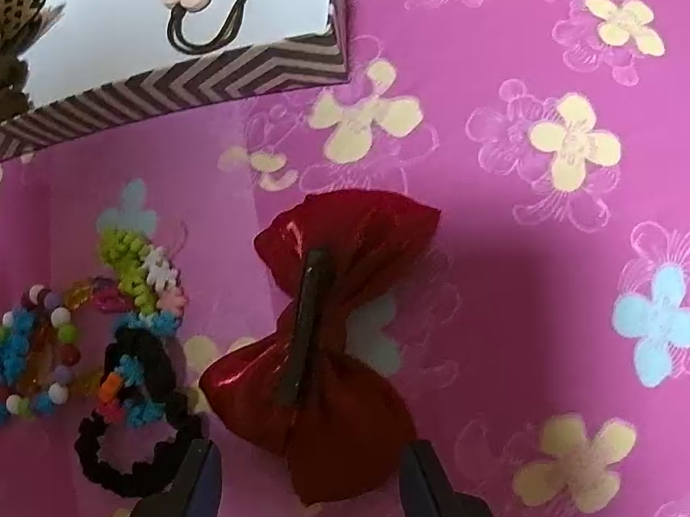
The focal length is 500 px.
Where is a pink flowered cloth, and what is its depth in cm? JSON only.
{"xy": [650, 56], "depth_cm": 15.3}
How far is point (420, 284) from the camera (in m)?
0.17
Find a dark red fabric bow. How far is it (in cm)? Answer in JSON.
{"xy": [349, 427], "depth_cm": 16.3}
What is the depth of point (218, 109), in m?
0.21
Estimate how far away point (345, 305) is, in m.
0.17
